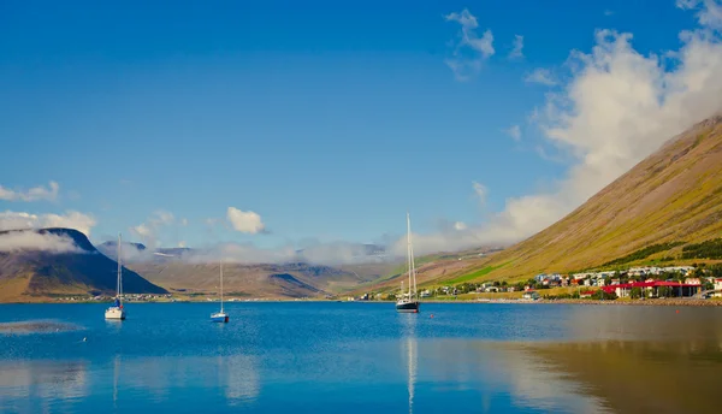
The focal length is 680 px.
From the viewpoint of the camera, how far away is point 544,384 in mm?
53469

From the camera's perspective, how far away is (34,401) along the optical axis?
162ft

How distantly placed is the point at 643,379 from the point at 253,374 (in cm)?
3392

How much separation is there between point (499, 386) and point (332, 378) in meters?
15.1

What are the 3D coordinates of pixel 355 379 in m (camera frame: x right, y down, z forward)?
(-0.47, 15.02, 59.38)

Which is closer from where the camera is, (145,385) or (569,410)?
(569,410)

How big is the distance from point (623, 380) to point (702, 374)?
24.6ft

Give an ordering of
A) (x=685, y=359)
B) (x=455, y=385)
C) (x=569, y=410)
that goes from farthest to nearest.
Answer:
(x=685, y=359), (x=455, y=385), (x=569, y=410)

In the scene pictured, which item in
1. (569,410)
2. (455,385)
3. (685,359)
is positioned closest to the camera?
(569,410)

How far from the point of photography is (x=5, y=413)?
45.3 meters

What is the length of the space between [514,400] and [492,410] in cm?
384

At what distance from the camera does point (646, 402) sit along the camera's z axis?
45.3 metres

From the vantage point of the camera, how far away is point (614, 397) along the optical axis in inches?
1866

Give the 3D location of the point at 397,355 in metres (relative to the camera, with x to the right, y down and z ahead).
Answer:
(4.21, 17.03, 78.19)

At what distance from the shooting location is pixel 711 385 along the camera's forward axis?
5106 centimetres

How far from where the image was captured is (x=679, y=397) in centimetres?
4672

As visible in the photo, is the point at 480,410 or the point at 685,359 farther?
the point at 685,359

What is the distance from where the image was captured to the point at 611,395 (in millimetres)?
48344

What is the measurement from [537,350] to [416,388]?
3061cm

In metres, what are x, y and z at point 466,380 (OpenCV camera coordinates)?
(8.78, 14.50, 56.91)

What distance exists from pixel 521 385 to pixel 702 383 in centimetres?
1362

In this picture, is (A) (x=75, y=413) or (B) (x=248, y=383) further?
(B) (x=248, y=383)

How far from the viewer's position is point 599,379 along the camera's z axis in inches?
2188
